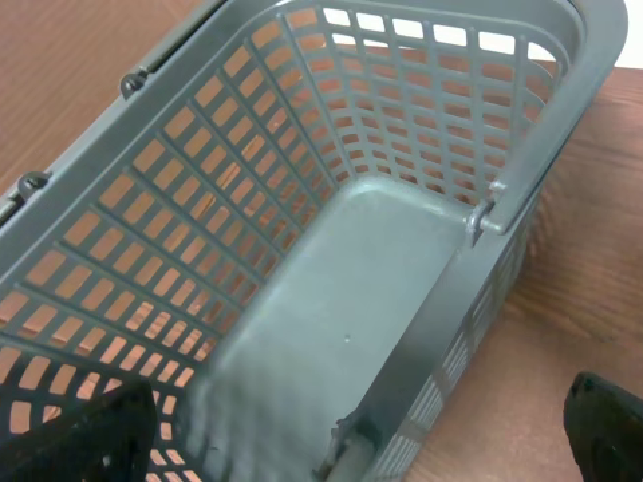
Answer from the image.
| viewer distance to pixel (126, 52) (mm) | 489 |
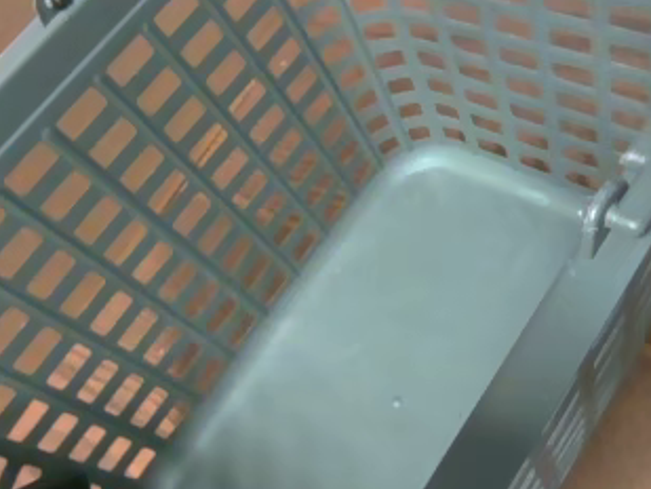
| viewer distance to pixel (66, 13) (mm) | 332 |
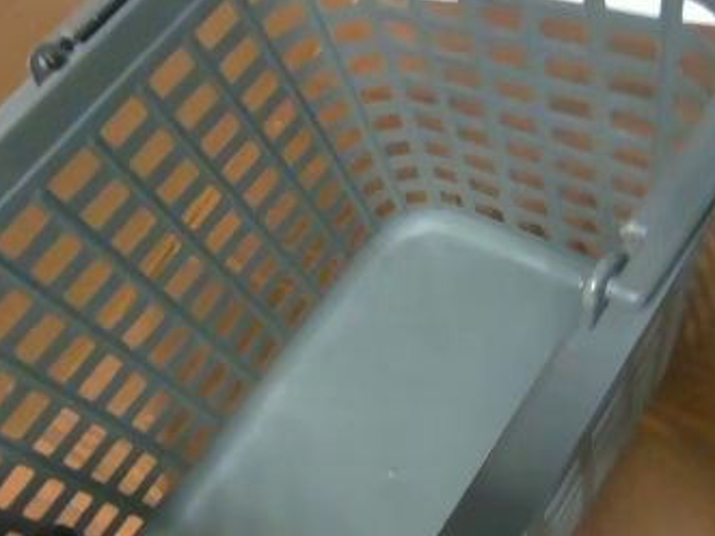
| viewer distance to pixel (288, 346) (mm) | 486 |
